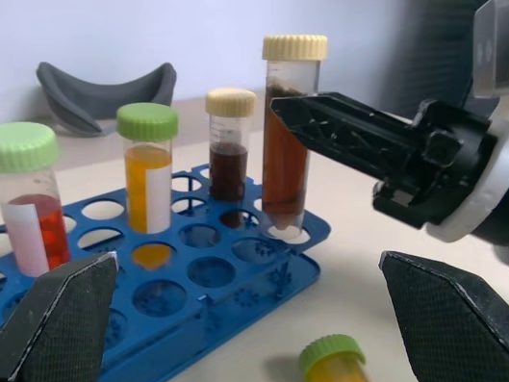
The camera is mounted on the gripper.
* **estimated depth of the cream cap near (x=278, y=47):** 19.4 centimeters
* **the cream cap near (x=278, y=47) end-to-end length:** 3.2 centimeters
